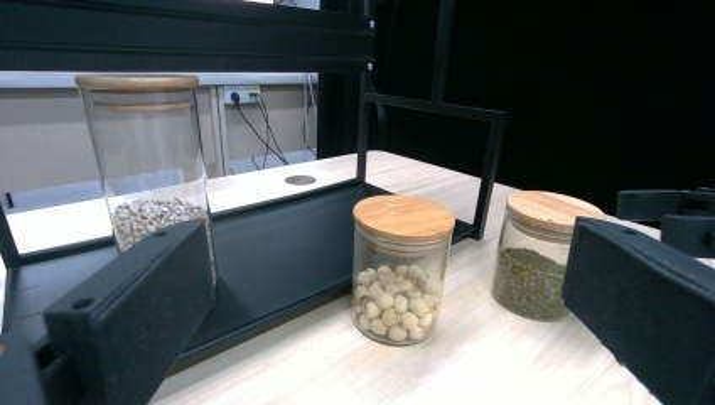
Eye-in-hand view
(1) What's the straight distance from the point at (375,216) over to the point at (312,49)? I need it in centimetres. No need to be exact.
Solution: It's about 25 cm.
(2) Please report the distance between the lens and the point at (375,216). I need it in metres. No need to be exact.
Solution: It's about 0.24 m away.
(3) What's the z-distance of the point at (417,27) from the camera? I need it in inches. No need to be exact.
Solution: It's roughly 41 in from the lens.
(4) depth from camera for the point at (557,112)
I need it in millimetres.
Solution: That's 763 mm.
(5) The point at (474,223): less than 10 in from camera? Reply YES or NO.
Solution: NO.
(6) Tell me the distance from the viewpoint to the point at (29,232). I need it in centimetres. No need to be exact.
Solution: 40 cm or so.
